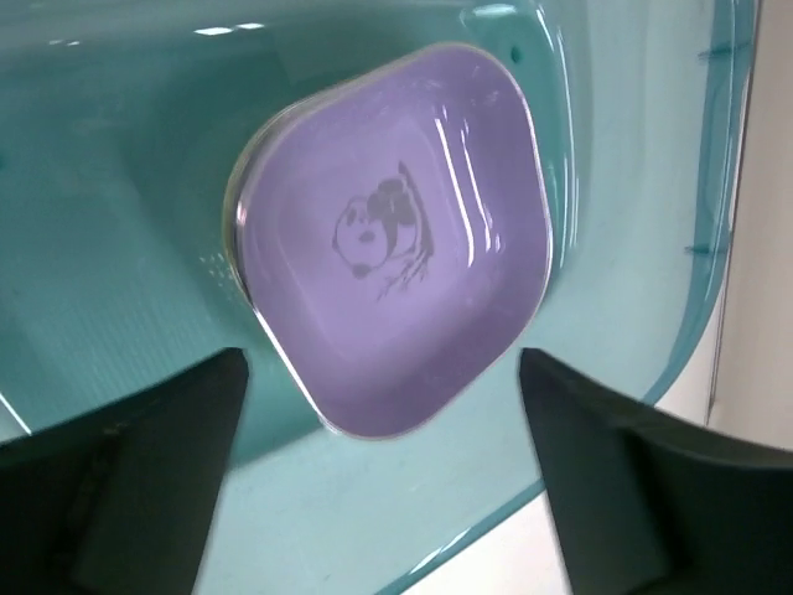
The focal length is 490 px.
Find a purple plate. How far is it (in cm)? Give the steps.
Position in the image: (389, 226)
Edge pixels: (339, 87), (465, 386)
Span in the image = sqrt((465 - 339)^2 + (386 - 87)^2) = 324 px
Actual span ≈ 13.8 cm
Depth = focal length * actual span / span in the image = 490 * 13.8 / 324 = 20.9 cm
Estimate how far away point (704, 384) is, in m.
0.489
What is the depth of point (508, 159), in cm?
22.3
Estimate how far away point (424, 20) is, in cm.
22.3
